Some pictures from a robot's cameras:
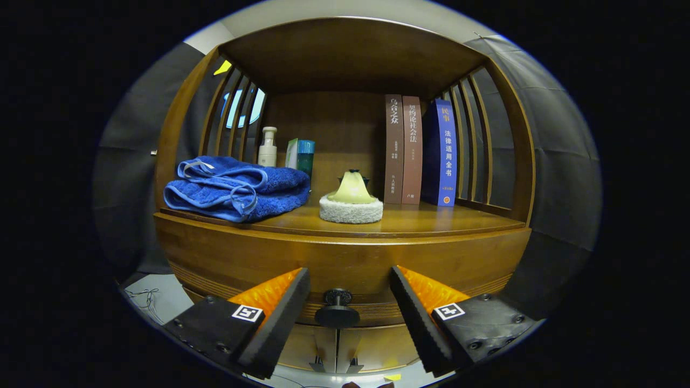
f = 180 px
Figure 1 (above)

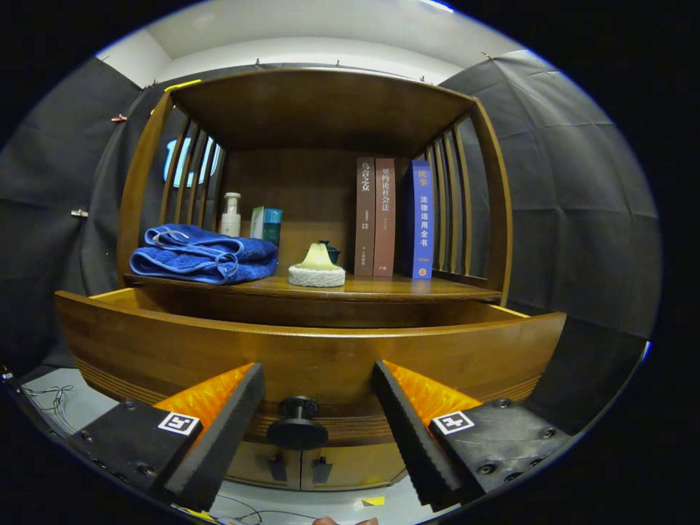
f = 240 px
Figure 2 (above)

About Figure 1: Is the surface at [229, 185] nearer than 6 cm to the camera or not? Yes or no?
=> No.
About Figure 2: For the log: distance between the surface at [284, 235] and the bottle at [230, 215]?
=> The distance is about 15.9 cm.
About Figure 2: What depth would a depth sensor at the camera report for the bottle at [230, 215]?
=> Estimated at 45.4 cm.
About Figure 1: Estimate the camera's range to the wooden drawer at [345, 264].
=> Depth: 13.4 cm.
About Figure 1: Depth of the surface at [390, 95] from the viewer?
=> Close to 30.1 cm.
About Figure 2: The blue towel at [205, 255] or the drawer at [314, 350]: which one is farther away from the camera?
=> That would be the blue towel.
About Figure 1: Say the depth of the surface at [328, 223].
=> Looks like 17.3 cm.
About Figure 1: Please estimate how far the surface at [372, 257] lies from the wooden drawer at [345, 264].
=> Looks like 2.3 cm.
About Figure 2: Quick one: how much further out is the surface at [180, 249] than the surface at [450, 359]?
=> 9.6 cm, approximately.
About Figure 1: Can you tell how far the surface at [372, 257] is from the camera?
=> Maybe 13.4 cm.
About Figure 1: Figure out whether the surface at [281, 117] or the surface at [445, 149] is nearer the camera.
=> That would be the surface at [445, 149].
